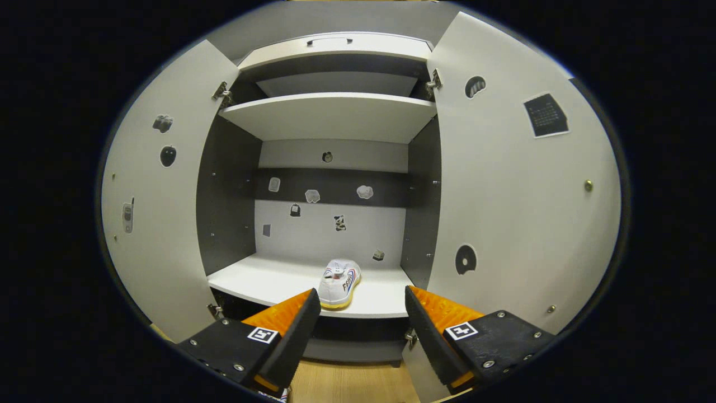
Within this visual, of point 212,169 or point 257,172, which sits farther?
point 257,172

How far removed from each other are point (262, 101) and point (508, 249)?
49.5 cm

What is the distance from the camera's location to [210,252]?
1.036ft

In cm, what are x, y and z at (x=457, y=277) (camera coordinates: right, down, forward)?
(12.8, 10.6, 19.1)

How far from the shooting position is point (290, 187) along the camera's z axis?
549mm

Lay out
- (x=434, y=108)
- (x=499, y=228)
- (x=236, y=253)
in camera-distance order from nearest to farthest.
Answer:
1. (x=499, y=228)
2. (x=434, y=108)
3. (x=236, y=253)

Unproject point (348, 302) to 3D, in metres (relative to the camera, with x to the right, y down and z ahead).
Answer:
(-0.021, 0.209, 0.295)

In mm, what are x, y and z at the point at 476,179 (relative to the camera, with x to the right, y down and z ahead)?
(137, -34, 173)

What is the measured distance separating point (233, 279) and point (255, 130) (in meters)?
0.473

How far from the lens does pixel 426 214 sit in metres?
0.381

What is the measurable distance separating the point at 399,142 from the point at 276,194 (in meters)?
0.461

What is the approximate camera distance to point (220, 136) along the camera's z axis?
0.313 metres

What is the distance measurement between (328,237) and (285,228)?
14.8 centimetres

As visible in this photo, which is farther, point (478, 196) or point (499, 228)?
point (478, 196)

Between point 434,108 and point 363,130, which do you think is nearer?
point 434,108

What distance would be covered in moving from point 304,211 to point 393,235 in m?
0.304

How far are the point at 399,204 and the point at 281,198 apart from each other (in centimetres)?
38.8

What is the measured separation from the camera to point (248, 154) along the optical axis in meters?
0.462

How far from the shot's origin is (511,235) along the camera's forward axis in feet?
0.371

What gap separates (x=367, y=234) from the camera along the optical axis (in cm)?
56.9

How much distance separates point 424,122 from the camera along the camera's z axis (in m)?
0.389

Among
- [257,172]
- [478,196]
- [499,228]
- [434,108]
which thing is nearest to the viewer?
[499,228]

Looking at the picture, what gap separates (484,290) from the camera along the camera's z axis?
0.431ft
